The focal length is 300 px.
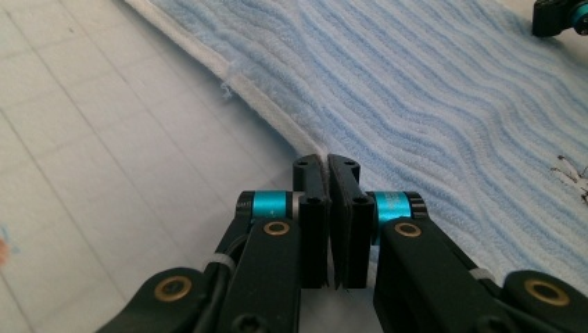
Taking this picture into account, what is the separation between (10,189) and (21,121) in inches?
1.04

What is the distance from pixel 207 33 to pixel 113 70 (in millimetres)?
44

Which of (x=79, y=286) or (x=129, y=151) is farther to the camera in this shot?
(x=129, y=151)

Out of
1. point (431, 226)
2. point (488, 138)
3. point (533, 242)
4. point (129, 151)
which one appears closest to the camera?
point (431, 226)

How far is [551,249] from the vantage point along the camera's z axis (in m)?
0.132

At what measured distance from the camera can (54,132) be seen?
10.5 cm

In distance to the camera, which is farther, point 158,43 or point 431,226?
point 158,43

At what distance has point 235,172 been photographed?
11.4 cm

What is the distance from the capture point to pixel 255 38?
0.465 feet

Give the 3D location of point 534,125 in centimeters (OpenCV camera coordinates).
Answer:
(14.1, -2.4, 17.5)

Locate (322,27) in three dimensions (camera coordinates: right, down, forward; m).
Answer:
(0.015, -0.076, 0.163)

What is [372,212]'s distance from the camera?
76mm

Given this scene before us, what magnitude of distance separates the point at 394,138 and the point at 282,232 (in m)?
0.092

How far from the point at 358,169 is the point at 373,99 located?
68 mm

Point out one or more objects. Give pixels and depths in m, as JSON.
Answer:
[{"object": "white hem", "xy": [264, 104], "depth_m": 0.113}]

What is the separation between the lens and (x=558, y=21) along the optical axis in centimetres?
21.0

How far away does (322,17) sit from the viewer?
16.6cm

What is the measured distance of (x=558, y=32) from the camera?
0.704ft
